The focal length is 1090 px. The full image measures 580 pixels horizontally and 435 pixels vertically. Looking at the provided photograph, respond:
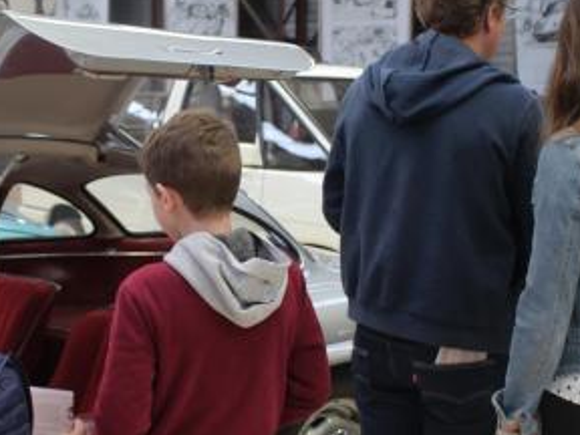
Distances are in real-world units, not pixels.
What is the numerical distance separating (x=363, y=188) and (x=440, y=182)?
0.23 metres

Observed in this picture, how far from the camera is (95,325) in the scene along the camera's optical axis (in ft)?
9.49

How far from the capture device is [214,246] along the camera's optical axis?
2245 millimetres

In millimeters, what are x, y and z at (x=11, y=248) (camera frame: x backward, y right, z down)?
(-4258, -1107, 125)

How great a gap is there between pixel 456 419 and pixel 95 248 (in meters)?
2.32

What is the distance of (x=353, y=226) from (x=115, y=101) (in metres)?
1.65

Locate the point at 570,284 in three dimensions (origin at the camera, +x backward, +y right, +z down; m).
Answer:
(-2.22, 0.55, 0.13)

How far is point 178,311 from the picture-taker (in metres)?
2.23

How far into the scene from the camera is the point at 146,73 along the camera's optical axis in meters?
3.29

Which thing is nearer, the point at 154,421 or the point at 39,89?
the point at 154,421

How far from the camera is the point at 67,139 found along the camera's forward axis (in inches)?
163

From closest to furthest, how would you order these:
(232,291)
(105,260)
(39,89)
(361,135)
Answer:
(232,291) → (361,135) → (39,89) → (105,260)

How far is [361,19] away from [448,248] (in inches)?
518

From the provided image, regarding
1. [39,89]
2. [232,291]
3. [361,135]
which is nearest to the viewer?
[232,291]

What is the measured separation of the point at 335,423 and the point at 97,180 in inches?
55.3

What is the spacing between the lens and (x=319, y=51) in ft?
52.1

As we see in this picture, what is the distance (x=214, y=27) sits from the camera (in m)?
17.3

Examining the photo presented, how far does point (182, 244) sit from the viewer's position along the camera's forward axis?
2244mm

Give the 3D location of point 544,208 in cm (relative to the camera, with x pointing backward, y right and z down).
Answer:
(-224, 51, -2)

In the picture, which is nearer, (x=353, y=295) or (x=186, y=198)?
(x=186, y=198)

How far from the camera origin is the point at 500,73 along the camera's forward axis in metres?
2.57

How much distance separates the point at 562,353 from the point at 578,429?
0.16 meters

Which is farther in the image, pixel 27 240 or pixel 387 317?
pixel 27 240
